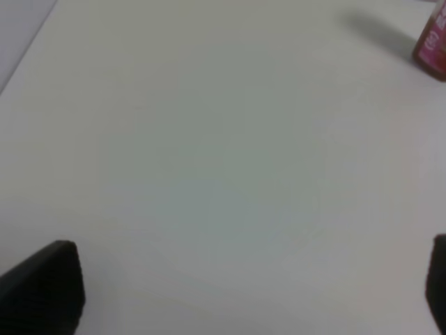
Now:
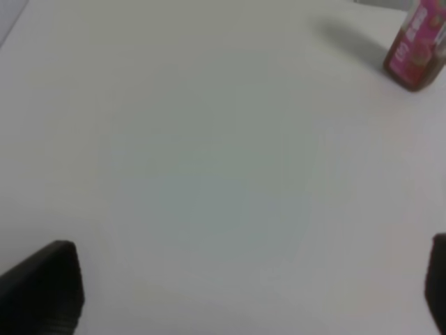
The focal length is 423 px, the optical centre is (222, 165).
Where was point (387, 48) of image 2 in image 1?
[415, 38]
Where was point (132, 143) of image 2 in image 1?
[160, 130]
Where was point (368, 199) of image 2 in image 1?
[400, 186]
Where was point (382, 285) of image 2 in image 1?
[416, 270]
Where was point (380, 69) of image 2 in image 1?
[409, 59]
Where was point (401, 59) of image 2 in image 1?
[431, 48]
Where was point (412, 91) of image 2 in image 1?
[442, 81]
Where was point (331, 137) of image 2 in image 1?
[359, 126]
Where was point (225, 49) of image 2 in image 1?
[251, 42]
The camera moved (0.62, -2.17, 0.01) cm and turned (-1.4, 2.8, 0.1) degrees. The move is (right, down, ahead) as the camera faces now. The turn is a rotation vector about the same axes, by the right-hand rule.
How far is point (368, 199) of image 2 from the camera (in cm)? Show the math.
In image 1: (400, 186)
Lens distortion: small
Corrected for the turn = (400, 186) rotated by (1.4, -2.8, -0.1) degrees = (376, 175)
Shift in y = 175 - 199 = -24 px
Pixels from centre = 175 - 165 = 10 px
Depth = (focal length * move down - pixels from centre * move ahead) / shift = (423 * (-2.17) - 10 * 0.01) / (-24) = (-917.91 - 0.1) / (-24) = -918.01 / (-24) = 38.3 cm
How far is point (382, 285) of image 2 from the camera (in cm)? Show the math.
In image 1: (416, 270)
Lens distortion: small
Corrected for the turn = (416, 270) rotated by (1.4, -2.8, -0.1) degrees = (391, 257)
Shift in y = 257 - 285 = -28 px
Pixels from centre = 257 - 165 = 92 px
Depth = (focal length * move down - pixels from centre * move ahead) / shift = (423 * (-2.17) - 92 * 0.01) / (-28) = (-917.91 - 0.92) / (-28) = -918.83 / (-28) = 32.8 cm
